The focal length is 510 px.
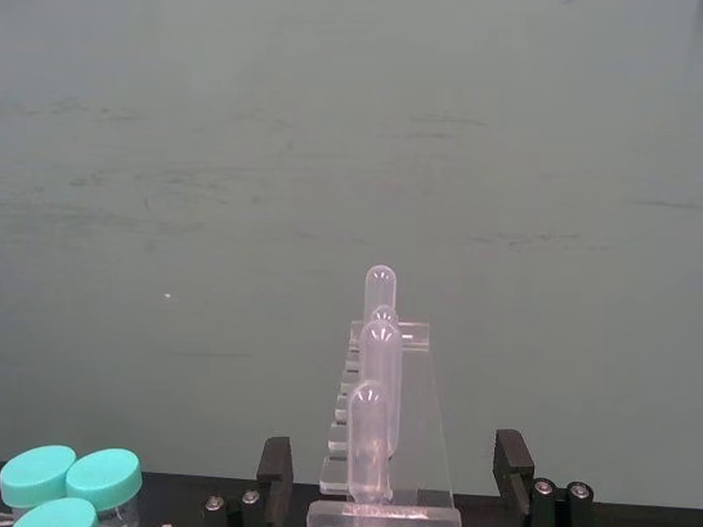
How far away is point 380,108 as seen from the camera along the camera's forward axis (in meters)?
0.578

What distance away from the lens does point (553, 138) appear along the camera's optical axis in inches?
22.37

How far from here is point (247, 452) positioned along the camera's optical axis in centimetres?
75.5

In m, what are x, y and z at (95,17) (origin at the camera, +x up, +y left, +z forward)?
(0.278, 0.288, 0.587)

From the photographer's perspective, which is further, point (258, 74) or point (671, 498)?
point (671, 498)

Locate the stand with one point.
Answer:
(380,525)

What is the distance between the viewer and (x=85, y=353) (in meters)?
0.724

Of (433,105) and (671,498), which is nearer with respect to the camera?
(433,105)

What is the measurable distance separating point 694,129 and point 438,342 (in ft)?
1.269

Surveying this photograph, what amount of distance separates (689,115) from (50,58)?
733 mm

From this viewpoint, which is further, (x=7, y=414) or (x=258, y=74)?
(x=7, y=414)

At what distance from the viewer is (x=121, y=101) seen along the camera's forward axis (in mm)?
613

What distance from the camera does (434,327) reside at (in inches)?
25.80

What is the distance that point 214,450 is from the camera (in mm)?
759

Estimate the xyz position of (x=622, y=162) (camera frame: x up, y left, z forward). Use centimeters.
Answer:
(11.5, -31.1, 56.8)

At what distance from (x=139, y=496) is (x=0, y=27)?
0.552m

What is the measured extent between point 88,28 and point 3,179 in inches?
8.87

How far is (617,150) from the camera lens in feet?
1.854
